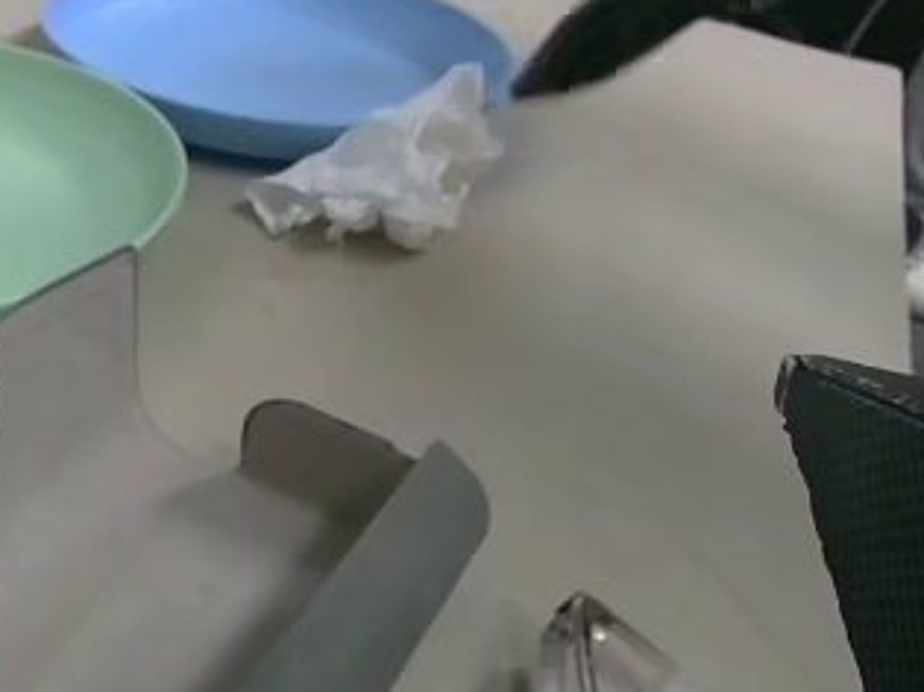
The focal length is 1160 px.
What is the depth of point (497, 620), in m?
0.241
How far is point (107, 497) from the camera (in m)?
0.255
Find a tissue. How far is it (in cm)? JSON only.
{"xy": [400, 171], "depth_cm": 36.3}
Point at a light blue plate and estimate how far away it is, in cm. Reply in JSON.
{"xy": [265, 60], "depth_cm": 49.4}
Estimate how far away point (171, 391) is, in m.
0.291
